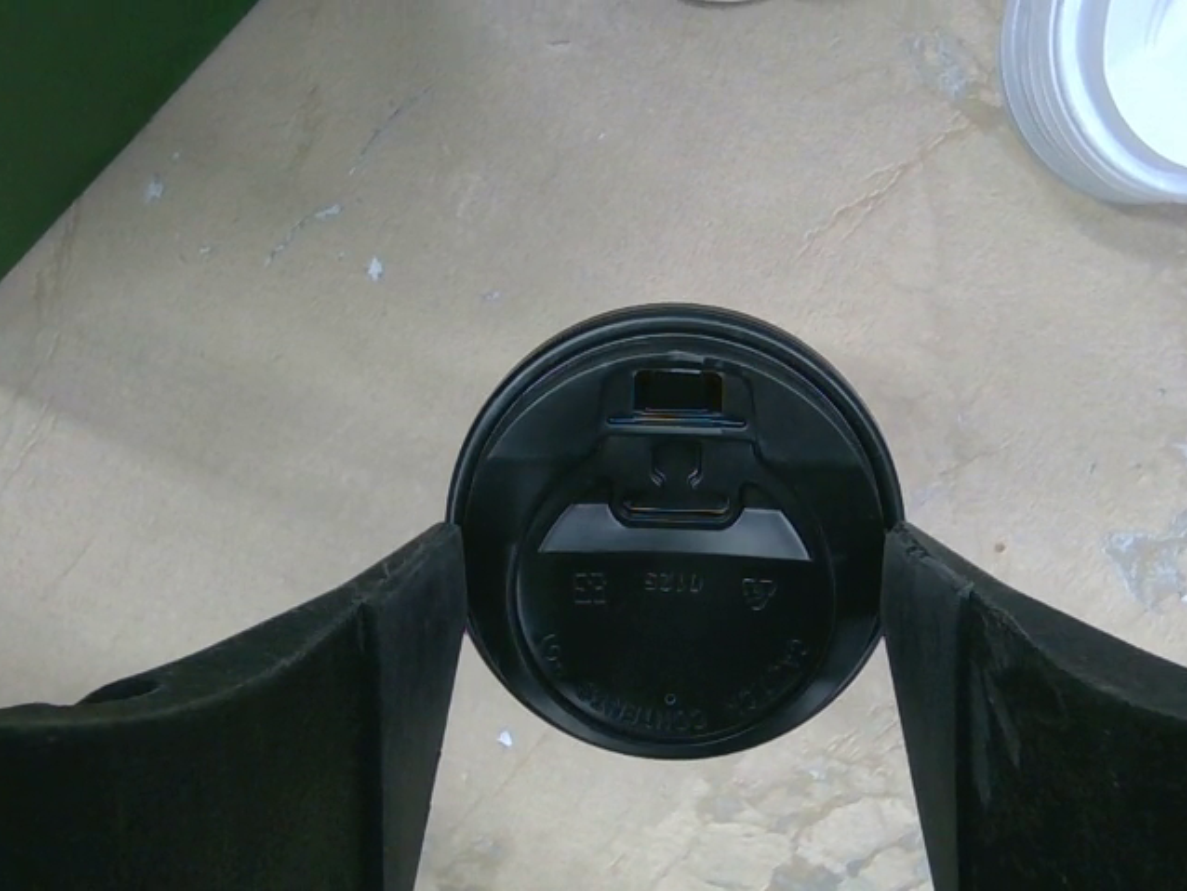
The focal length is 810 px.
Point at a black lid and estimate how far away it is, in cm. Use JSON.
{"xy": [676, 505], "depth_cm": 14.4}
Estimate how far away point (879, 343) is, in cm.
25.5
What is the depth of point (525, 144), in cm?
24.3
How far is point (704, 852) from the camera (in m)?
0.294
